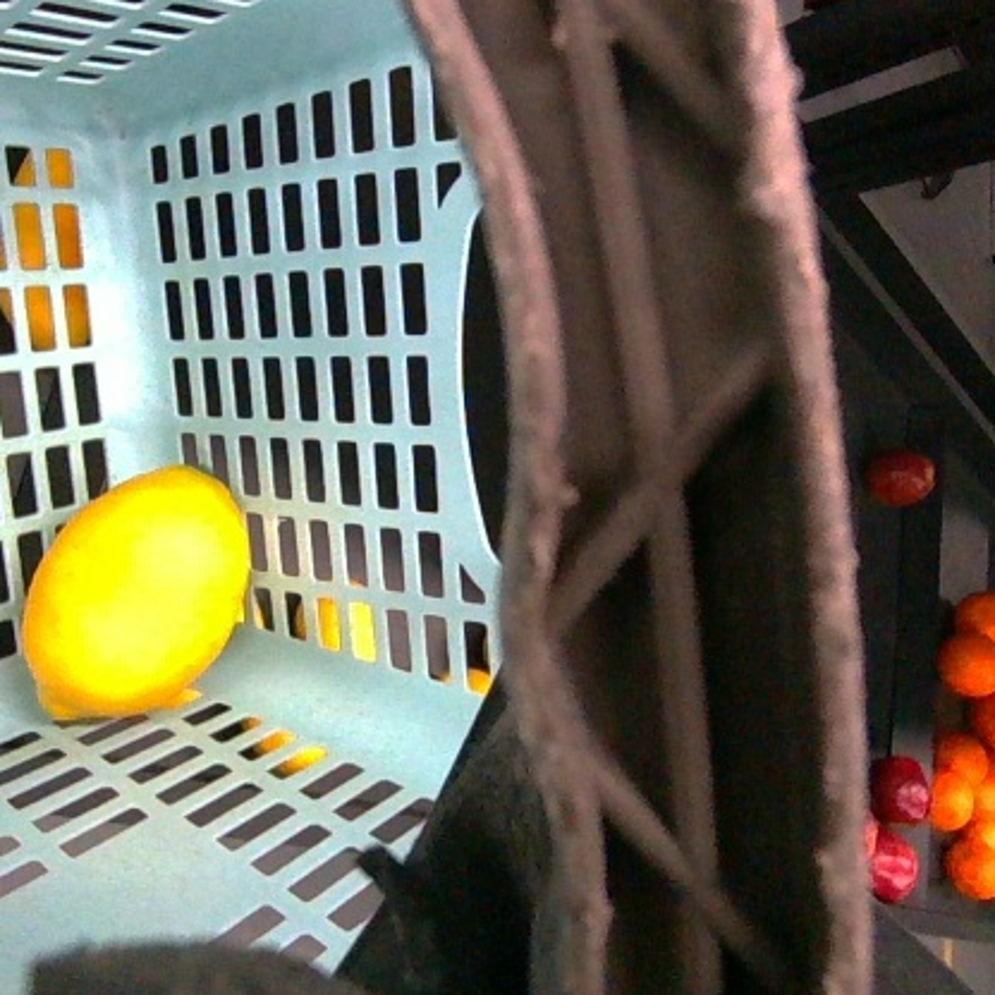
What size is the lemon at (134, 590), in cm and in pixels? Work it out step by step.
True size: about 7.5 cm
Edges: (123, 482), (148, 710)
Size in the image = sqrt((148 - 123)^2 + (710 - 482)^2) = 229 px
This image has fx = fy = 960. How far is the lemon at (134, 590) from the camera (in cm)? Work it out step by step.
Distance = focal length * true size / size in the image = 960 * 7.5 / 229 = 31.4 cm
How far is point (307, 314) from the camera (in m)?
0.310
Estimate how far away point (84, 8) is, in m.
0.250
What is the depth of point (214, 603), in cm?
32.2
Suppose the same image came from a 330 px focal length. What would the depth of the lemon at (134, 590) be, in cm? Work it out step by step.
Distance = focal length * true size / size in the image = 330 * 7.5 / 229 = 10.8 cm
